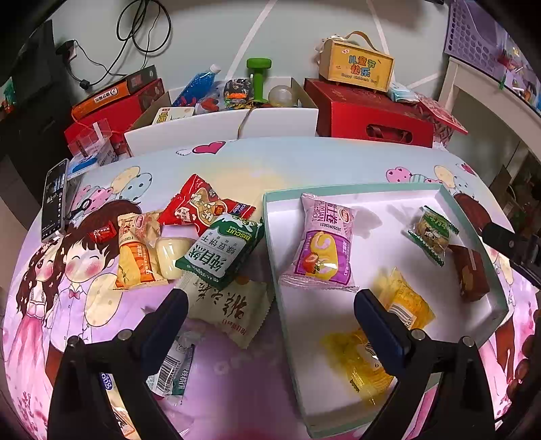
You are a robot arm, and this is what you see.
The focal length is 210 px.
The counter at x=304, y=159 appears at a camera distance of 30.3 cm.
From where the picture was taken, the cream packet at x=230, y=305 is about 16.2 cm away.
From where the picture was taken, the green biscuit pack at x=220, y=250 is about 16.6 cm away.
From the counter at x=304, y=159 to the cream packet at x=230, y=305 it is 23.9 cm.
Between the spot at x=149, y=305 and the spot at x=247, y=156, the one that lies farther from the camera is the spot at x=247, y=156.
